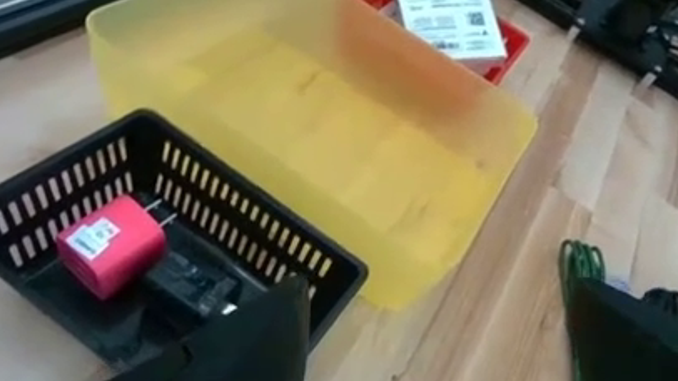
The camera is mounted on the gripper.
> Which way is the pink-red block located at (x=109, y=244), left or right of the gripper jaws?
From what I can see, left.
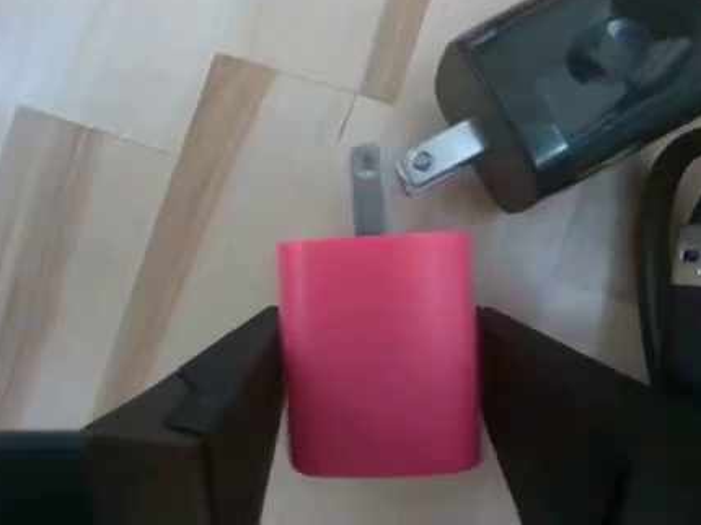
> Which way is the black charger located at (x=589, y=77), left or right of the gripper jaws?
From what I can see, right.
